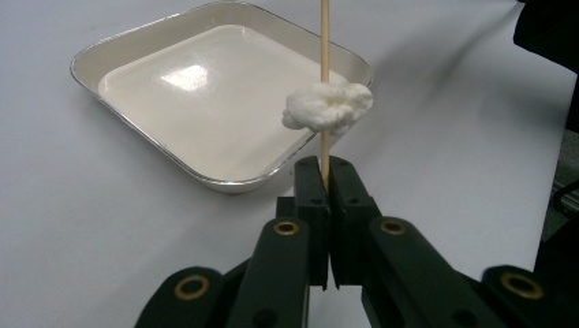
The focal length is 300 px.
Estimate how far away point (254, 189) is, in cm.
15.5
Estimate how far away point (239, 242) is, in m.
0.136
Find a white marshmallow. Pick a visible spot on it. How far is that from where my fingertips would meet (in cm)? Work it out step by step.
Where the fingertips would meet: pixel (315, 183), depth ≈ 11.4 cm
White marshmallow: pixel (327, 105), depth ≈ 7.5 cm
Ahead = object depth − fingertip depth = 7.5 − 11.4 = -3.9 cm
Right of the fingertips ≈ 0.0 cm
Down from the fingertips ≈ -2.2 cm
Straight-line distance = √(ahead² + right² + down²) = √((-3.9)² + 0.0² + (-2.2)²) = 4.5 cm
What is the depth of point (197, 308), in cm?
5.2
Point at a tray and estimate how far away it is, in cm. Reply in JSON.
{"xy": [195, 75], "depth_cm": 20.6}
